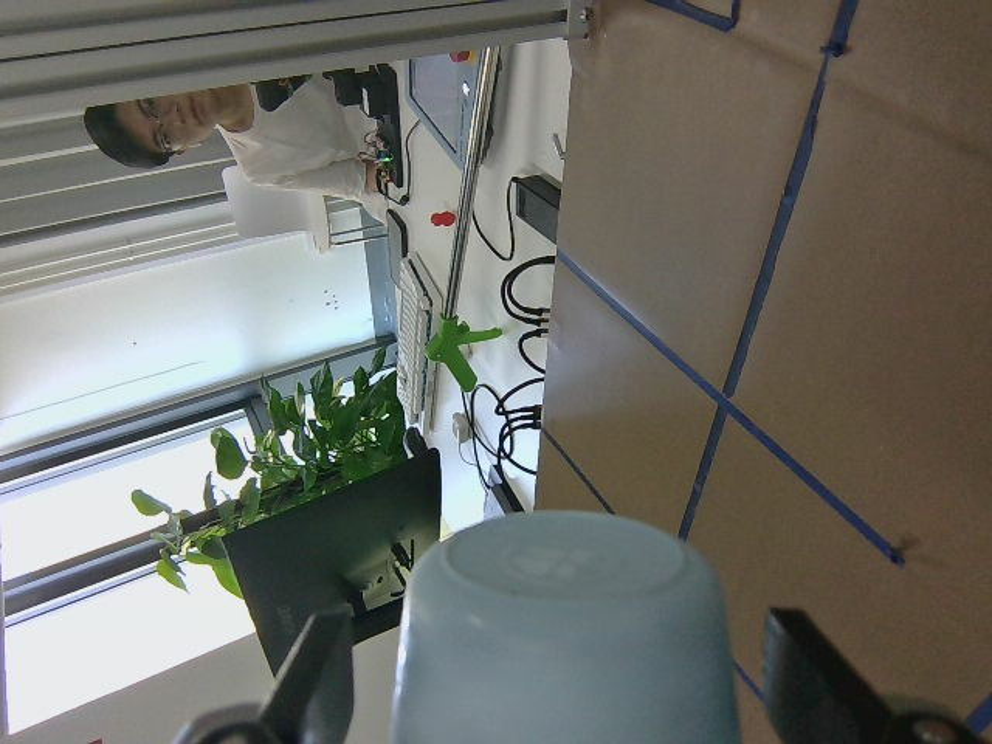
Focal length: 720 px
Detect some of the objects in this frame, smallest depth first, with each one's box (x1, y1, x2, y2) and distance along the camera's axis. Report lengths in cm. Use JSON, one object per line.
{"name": "metal pole", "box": [0, 0, 570, 124], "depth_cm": 38.8}
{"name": "black power adapter", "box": [516, 175, 561, 243], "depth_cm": 79.2}
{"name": "metal pole", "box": [442, 46, 499, 318], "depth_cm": 80.4}
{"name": "green plastic clamp", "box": [426, 316, 502, 392], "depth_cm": 101.3}
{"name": "black computer monitor", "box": [223, 450, 442, 673], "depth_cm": 108.4}
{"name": "white keyboard", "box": [397, 257, 439, 425], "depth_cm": 125.5}

